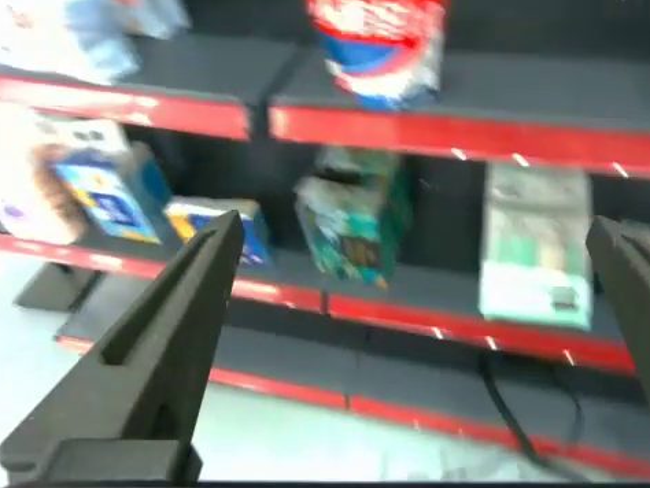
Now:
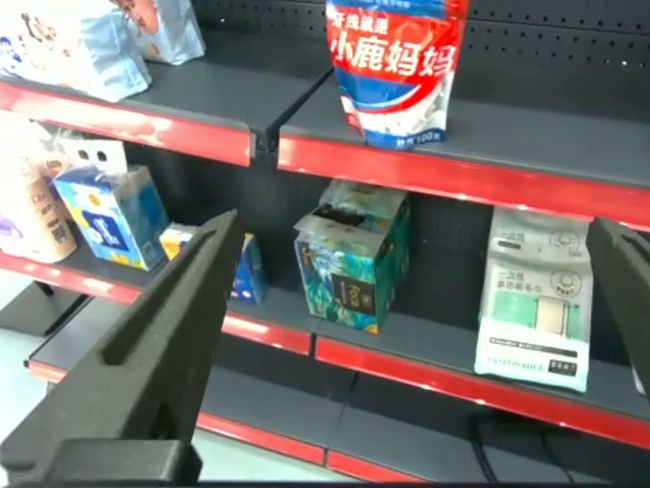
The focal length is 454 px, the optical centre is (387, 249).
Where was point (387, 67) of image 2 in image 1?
[374, 31]
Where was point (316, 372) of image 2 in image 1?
[330, 324]
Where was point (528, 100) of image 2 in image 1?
[518, 46]
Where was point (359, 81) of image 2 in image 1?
[347, 46]
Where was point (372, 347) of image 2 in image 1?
[381, 299]
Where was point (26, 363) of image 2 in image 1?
[56, 338]
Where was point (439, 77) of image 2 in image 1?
[427, 37]
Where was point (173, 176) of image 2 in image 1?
[171, 149]
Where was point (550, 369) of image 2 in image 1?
[554, 308]
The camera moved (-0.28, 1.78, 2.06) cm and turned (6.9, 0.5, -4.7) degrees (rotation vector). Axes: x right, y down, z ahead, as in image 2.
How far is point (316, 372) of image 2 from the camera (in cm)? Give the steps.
In image 1: (330, 324)
Lens distortion: small
Without the rotation = (330, 324) rotated by (-6.9, -0.5, 4.7) degrees = (316, 376)
Disparity in y = 376 − 372 = 4 px, too small to triangulate
Depth by eye ≈ 107.6 cm
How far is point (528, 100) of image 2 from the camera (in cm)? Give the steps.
In image 1: (518, 46)
Lens distortion: small
Without the rotation = (518, 46) rotated by (-6.9, -0.5, 4.7) degrees = (521, 119)
Disparity in y = 119 − 100 = 19 px
Pixels from centre = 119 − 249 = -130 px
Depth = (focal length × move down − pixels from centre × move ahead) ÷ disparity = (454 × 1.78 − (-130) × 2.06) ÷ 19 = (808.12 − (-267.8)) ÷ 19 = 1075.92 ÷ 19 = 56.6 cm
